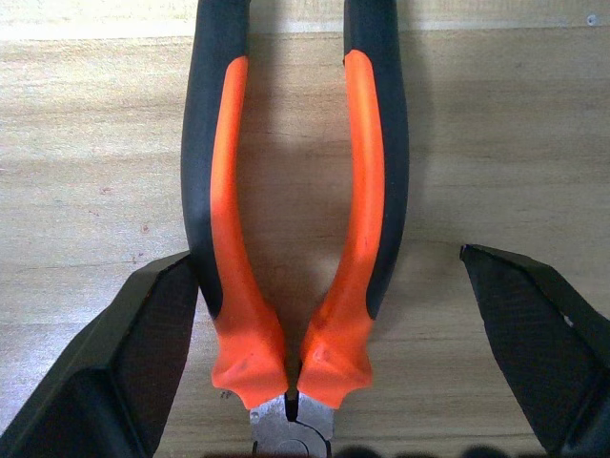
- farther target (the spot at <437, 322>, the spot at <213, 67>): The spot at <437, 322>.
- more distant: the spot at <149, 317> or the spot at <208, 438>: The spot at <208, 438>.
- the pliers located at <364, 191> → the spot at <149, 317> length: 5.2 centimeters.
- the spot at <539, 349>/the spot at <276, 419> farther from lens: The spot at <276, 419>.
